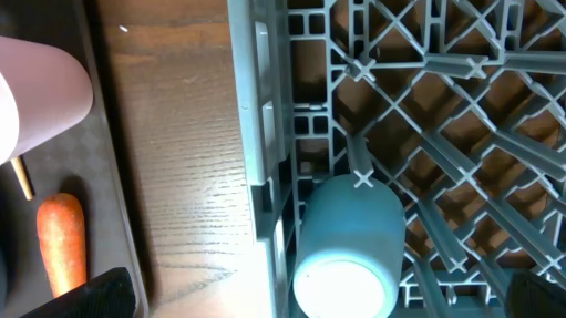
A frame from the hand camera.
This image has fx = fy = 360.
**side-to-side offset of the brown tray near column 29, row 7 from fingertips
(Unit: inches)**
Left: 8.1 in

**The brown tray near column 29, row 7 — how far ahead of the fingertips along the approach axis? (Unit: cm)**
19.6 cm

